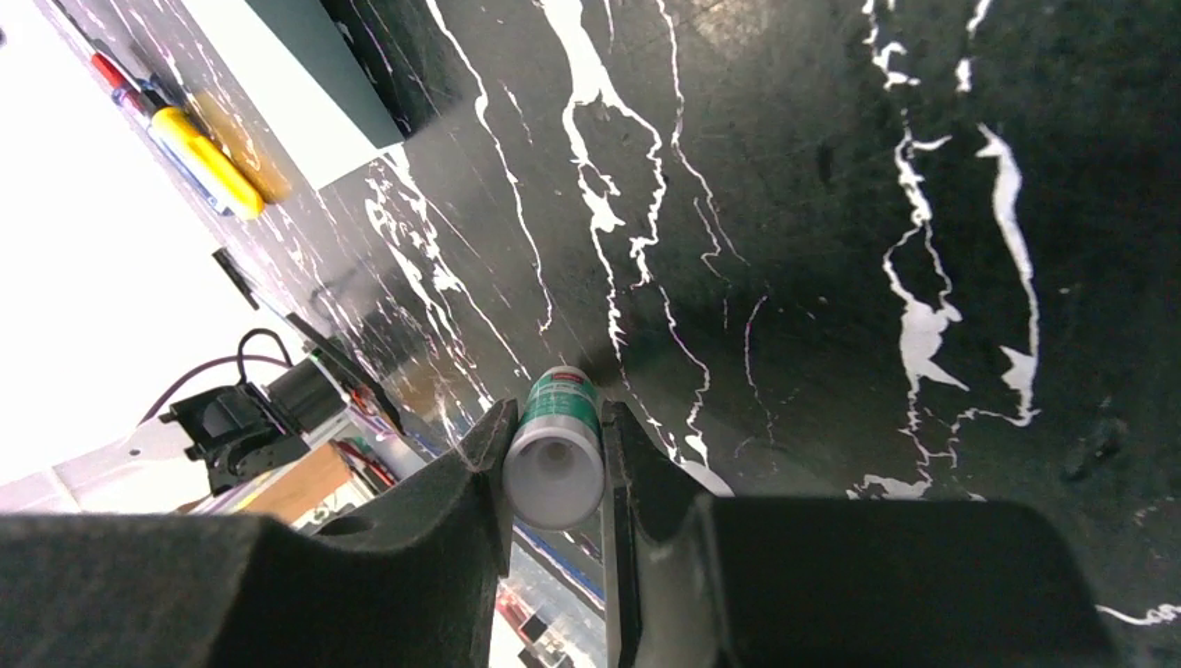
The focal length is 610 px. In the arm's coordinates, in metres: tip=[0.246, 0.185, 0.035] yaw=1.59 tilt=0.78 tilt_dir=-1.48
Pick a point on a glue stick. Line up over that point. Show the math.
Glue stick: at (557, 473)
Where the gripper would land: (622, 356)
Error right in the picture ≈ 0.018 m (measured parallel to the ground, though from here the point appears left of the landing spot)
Error up in the picture ≈ 0.020 m (measured parallel to the ground, though from here the point appears below the landing spot)
Picture right, in the arm's axes = (cos(yaw), sin(yaw)) = (cos(1.59), sin(1.59)) = (-0.019, 1.000)
Picture up, in the arm's axes = (-sin(yaw), cos(yaw)) = (-1.000, -0.019)
Move = error right × picture right + error up × picture up = 0.018 × (-0.019, 1.000) + 0.020 × (-1.000, -0.019) = (-0.020, 0.018) m
Goal = tip + move = (0.246, 0.185) + (-0.020, 0.018) = (0.226, 0.203) m
Length of the move = √((-0.020)² + 0.018²) = 0.027 m
Lined up before the move (within 0.02 m)? 0.027 ≥ 0.02, so no
